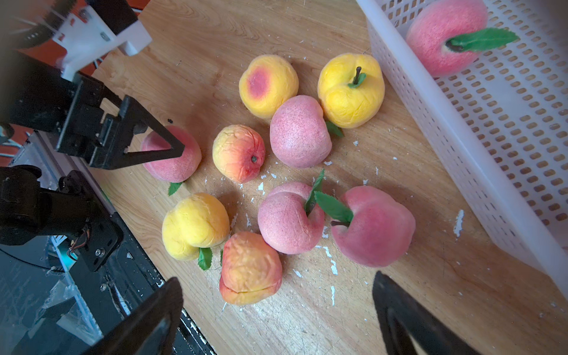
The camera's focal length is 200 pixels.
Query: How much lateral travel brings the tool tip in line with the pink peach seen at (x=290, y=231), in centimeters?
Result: For the pink peach seen at (x=290, y=231): 1 centimeter to the right.
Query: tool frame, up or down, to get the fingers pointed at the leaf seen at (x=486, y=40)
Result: To aim directly at the leaf seen at (x=486, y=40), the end effector must shift, in its own frame, up.
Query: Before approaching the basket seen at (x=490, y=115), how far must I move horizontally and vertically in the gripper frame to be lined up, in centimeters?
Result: The sideways and vertical offset from the gripper's axis to the basket seen at (x=490, y=115) is 24 centimeters to the right and 4 centimeters up.
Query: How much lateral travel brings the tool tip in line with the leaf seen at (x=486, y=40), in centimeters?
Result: For the leaf seen at (x=486, y=40): 20 centimeters to the right.
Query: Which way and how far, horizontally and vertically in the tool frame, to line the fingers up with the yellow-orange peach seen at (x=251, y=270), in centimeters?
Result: To line the gripper up with the yellow-orange peach seen at (x=251, y=270) in its own frame, it should move 3 centimeters to the left and 9 centimeters down.
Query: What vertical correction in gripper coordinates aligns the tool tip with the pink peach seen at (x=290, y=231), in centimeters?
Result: The gripper's vertical error to the pink peach seen at (x=290, y=231), expressed in its own frame, is 5 centimeters down.
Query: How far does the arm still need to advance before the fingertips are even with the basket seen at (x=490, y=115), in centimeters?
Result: Roughly 17 centimeters ahead of the tips.
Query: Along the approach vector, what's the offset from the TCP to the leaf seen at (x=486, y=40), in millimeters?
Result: It's 161 millimeters.
